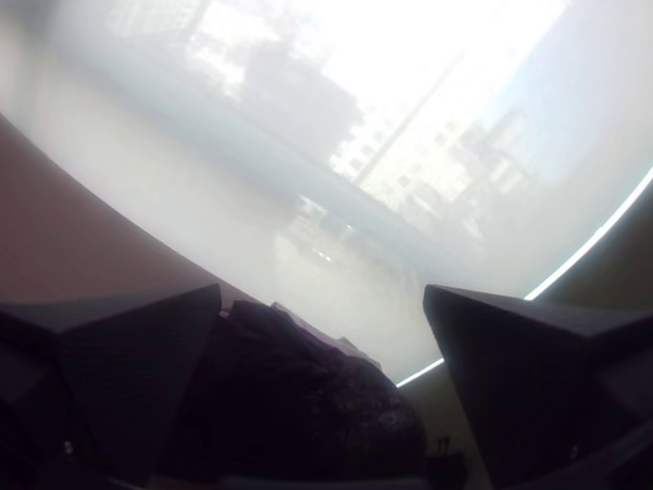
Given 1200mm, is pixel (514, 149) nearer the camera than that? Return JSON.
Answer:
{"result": true}
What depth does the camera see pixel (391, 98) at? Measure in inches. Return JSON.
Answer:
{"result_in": 19.9}
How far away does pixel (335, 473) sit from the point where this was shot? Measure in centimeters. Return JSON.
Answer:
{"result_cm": 32.6}
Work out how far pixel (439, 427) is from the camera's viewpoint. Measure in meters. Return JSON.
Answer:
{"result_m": 1.179}
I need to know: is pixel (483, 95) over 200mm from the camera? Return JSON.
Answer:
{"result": true}
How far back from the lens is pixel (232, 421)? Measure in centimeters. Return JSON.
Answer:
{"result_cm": 30.5}
